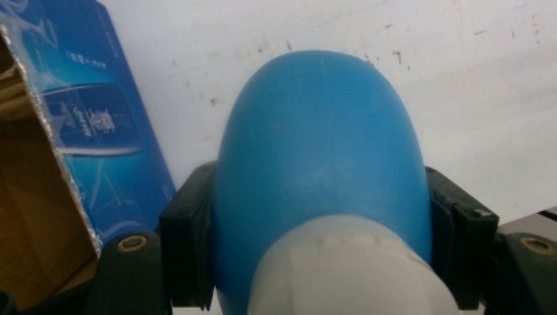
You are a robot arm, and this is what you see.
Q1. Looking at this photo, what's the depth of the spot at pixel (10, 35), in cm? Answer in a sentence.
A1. Judging by eye, the spot at pixel (10, 35) is 17.9 cm from the camera.

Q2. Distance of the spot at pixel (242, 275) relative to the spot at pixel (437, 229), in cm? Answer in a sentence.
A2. The direct distance between the spot at pixel (437, 229) and the spot at pixel (242, 275) works out to 5.2 cm.

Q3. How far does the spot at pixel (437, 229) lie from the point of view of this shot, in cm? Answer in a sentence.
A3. The spot at pixel (437, 229) has a depth from the camera of 8.2 cm.

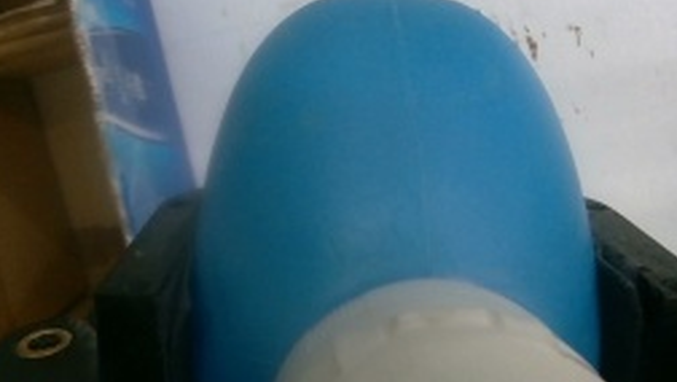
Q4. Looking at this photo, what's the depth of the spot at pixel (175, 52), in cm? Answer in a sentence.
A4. Judging by eye, the spot at pixel (175, 52) is 39.8 cm from the camera.

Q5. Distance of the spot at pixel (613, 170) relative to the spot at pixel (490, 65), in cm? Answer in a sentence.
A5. The direct distance between the spot at pixel (490, 65) and the spot at pixel (613, 170) works out to 39.2 cm.

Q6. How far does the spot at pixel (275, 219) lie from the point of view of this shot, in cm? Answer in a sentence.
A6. The spot at pixel (275, 219) has a depth from the camera of 7.6 cm.

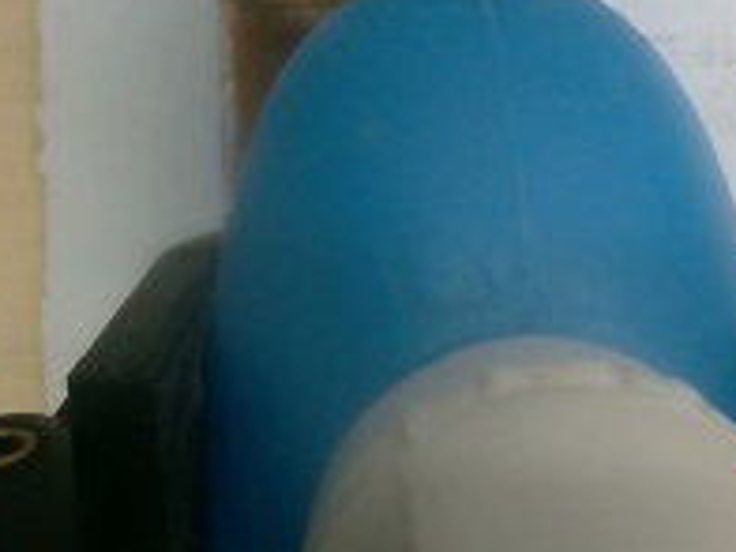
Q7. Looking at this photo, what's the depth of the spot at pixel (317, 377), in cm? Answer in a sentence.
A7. Judging by eye, the spot at pixel (317, 377) is 7.5 cm from the camera.

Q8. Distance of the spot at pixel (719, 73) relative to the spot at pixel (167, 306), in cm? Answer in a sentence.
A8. The direct distance between the spot at pixel (167, 306) and the spot at pixel (719, 73) works out to 39.9 cm.

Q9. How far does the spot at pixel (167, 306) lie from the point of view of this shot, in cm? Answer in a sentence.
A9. The spot at pixel (167, 306) has a depth from the camera of 8.7 cm.

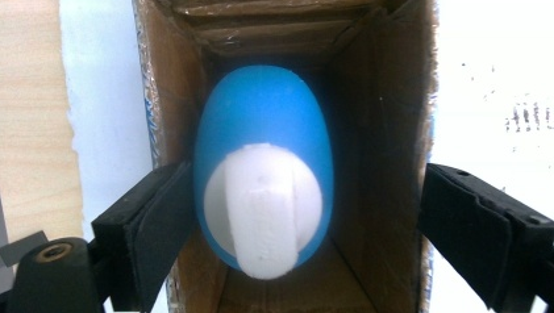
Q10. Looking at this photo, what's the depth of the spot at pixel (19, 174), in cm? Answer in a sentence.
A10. Judging by eye, the spot at pixel (19, 174) is 25.8 cm from the camera.

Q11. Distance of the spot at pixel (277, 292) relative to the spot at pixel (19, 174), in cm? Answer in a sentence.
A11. The direct distance between the spot at pixel (19, 174) and the spot at pixel (277, 292) works out to 26.0 cm.

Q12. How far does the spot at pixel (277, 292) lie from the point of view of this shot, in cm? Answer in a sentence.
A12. The spot at pixel (277, 292) has a depth from the camera of 17.0 cm.

